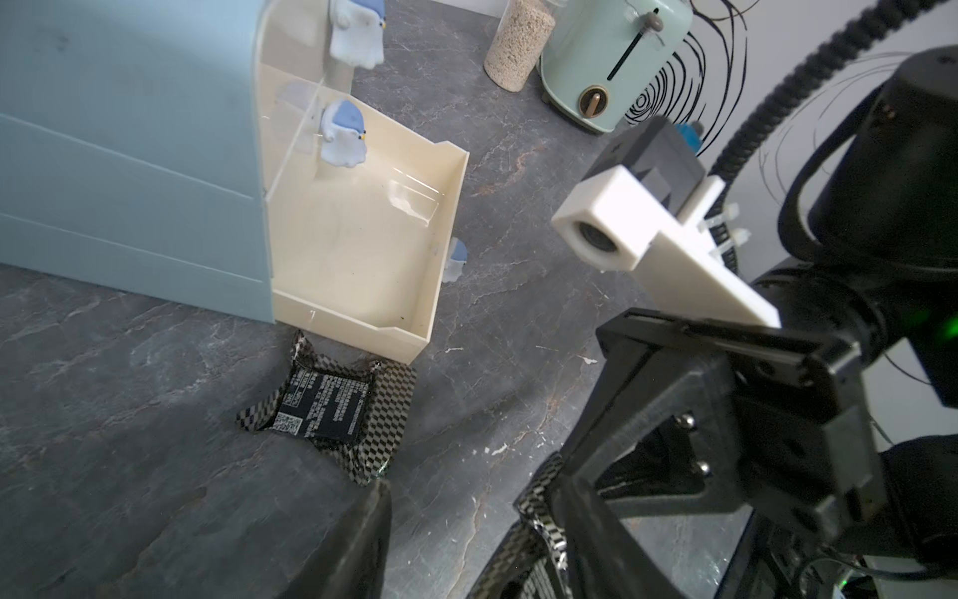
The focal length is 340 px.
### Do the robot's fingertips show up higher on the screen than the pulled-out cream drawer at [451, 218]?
no

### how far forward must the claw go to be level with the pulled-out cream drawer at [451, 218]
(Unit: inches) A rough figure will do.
7 inches

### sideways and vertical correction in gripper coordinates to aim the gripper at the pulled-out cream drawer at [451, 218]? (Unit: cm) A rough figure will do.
left 2 centimetres, up 3 centimetres

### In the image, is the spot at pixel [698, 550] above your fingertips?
no

